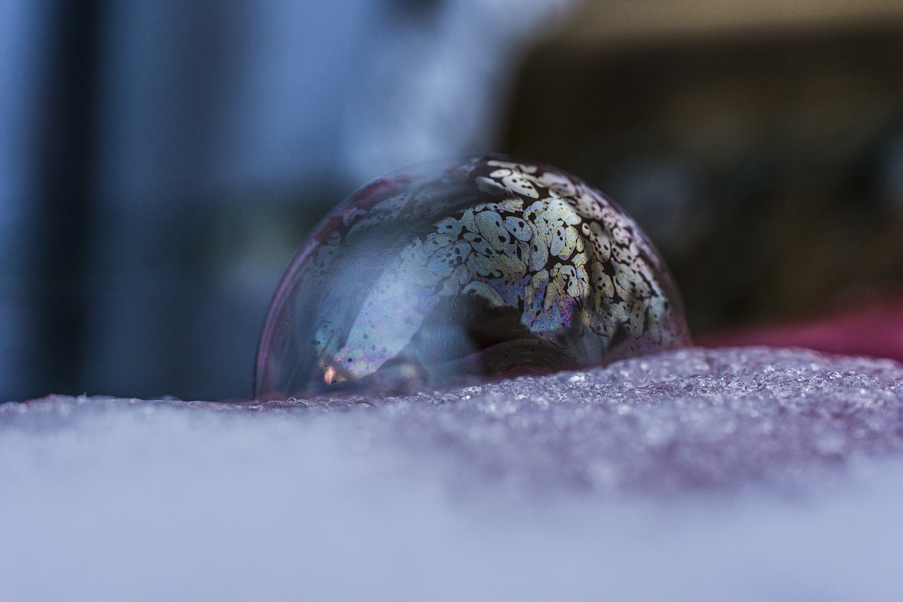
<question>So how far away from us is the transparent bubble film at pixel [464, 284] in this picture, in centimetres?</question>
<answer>Around 12.6 cm.</answer>
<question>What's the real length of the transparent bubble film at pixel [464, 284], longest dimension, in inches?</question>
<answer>Estimated 1.6 in.</answer>
